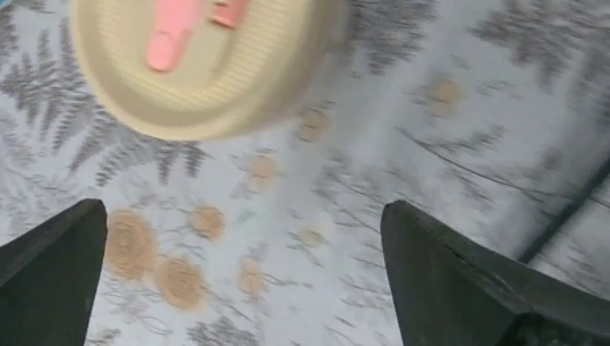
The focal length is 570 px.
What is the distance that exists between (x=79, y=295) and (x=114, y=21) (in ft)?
0.484

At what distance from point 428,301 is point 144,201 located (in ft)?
0.744

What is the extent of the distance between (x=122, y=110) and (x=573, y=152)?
186 mm

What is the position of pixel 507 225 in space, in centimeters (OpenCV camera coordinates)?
(8.5, 2.2, 25.2)

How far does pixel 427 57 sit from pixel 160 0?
118mm

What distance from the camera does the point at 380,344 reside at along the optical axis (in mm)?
276

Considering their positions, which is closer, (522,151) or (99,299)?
(522,151)

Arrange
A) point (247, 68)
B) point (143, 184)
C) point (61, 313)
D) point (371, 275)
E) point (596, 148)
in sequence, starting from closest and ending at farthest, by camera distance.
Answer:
point (61, 313), point (247, 68), point (596, 148), point (371, 275), point (143, 184)

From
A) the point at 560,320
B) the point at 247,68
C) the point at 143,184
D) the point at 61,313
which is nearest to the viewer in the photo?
the point at 560,320

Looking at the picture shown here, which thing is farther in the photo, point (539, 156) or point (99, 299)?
point (99, 299)

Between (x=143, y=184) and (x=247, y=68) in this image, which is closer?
(x=247, y=68)

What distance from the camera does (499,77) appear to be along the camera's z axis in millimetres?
248

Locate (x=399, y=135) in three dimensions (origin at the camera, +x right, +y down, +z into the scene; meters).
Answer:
(0.042, -0.017, 0.264)

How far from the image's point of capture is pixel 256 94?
8.59 inches

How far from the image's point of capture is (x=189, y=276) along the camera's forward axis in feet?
1.012

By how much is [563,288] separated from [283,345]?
0.710 ft

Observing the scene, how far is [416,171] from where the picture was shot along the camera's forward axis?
0.263m

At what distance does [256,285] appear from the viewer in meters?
0.295

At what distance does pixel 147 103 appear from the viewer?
23.5 cm

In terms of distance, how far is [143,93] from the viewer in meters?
0.235

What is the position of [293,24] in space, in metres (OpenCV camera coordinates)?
(-0.004, -0.055, 0.211)

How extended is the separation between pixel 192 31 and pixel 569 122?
157 millimetres

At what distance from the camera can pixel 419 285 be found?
12.5cm
